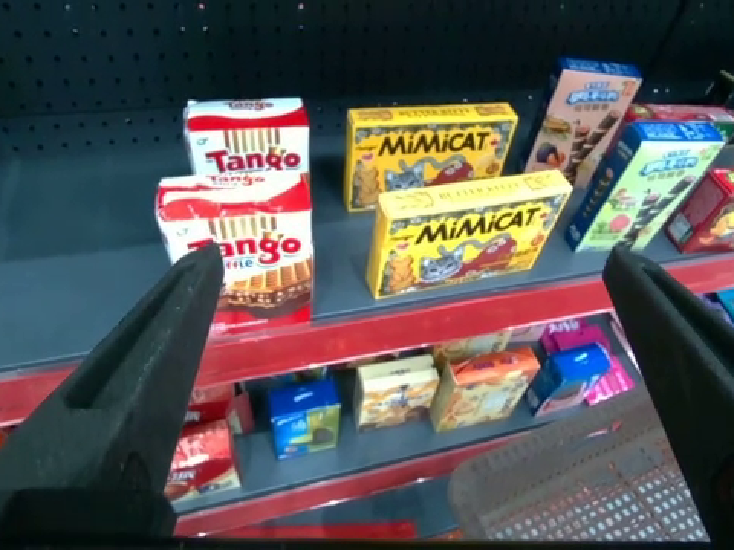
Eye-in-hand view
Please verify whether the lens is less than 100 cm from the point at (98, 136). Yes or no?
Yes
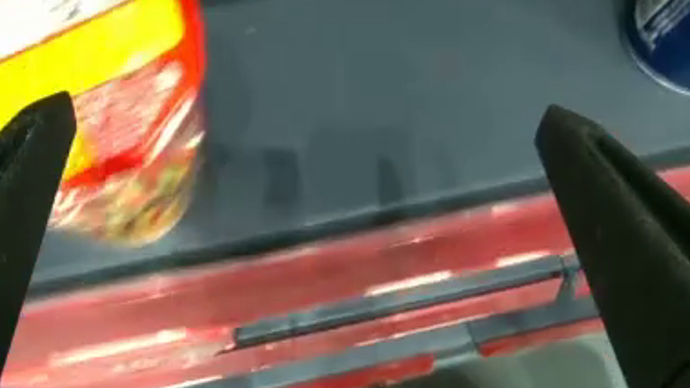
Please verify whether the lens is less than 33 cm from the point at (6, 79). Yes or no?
Yes
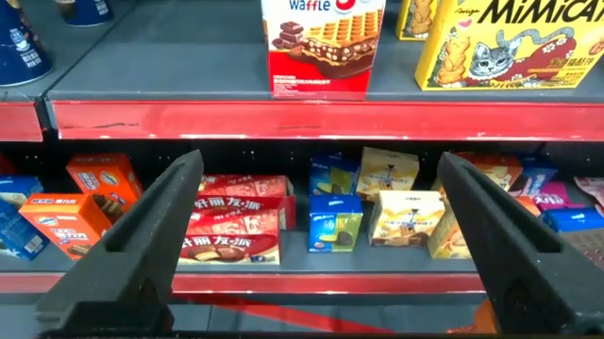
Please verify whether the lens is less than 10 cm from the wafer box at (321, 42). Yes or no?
No
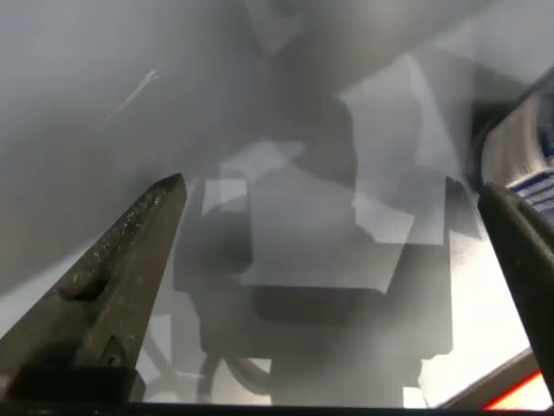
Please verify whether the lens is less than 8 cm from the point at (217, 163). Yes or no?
No
